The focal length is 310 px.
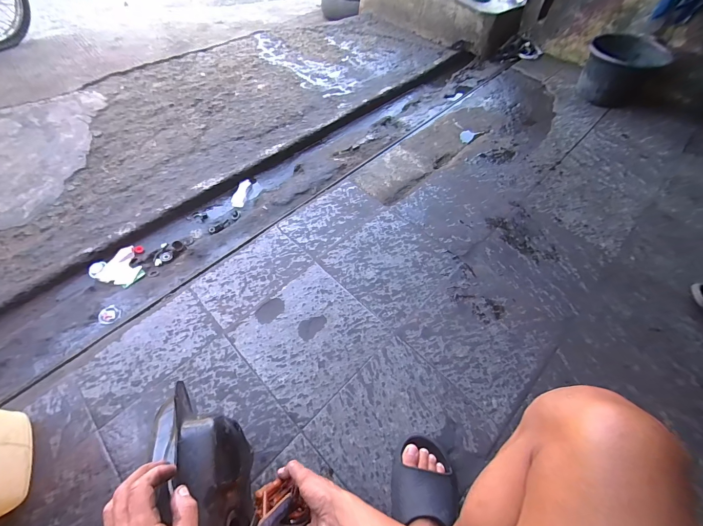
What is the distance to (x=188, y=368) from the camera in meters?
0.688

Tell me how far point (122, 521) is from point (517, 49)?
2067 millimetres

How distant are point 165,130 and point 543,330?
1495 millimetres

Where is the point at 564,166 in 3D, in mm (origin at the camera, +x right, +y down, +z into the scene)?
(747, -341, 1073)

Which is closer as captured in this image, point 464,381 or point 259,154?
point 464,381

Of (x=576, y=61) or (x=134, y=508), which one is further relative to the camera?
(x=576, y=61)

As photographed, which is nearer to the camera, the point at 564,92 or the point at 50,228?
the point at 50,228

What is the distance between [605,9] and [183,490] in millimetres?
2066

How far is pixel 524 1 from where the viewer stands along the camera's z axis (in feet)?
4.805

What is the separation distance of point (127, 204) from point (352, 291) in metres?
0.803

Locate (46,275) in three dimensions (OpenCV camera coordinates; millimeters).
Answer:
(-850, 34, 851)

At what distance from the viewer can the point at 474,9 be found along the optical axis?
1448 mm

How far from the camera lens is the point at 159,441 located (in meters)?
0.403

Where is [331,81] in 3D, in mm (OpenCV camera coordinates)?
(-97, -874, 1469)

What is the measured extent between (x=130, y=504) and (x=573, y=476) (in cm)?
43.3

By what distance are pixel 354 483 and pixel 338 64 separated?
68.98 inches

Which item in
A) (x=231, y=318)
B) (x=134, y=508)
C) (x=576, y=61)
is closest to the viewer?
(x=134, y=508)

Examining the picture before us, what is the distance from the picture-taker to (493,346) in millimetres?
715

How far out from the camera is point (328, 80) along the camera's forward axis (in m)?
1.481

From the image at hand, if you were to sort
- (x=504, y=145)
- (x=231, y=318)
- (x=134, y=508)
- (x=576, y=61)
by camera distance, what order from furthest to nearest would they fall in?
(x=576, y=61) > (x=504, y=145) > (x=231, y=318) > (x=134, y=508)

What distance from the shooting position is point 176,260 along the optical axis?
0.911 metres

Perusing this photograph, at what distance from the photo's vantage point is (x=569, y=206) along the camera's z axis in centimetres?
94.8

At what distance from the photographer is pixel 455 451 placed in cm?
61.1
